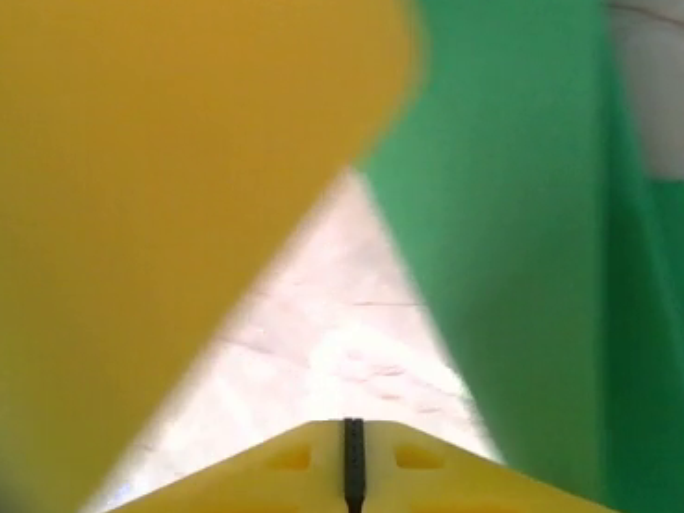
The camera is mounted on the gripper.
(1) Has the paper @ [518, 110] got more than 1.3 inches of space between it and the camera? Return a boolean.
Solution: true
(2) Estimate the distance between the camera and the point at [601, 256]. Use inches. Digits only.
Solution: 3
(3) How far does the point at [505, 41] sit from the point at [601, 256] in inches? Digits only.
Solution: 1
(4) Could you tell me how far apart the paper @ [518, 110] and the point at [329, 350] really are in inches? Digits only.
Solution: 3
(5) Find the distance between the point at [505, 41] and the camera. Use inches. Digits only.
Solution: 3
(6) Next, the distance between the point at [671, 432] and the point at [649, 17]. Use inches. Digits only.
Solution: 2
(7) I want to know how far the point at [671, 432] is from the camera. Use inches. Digits only.
Solution: 3
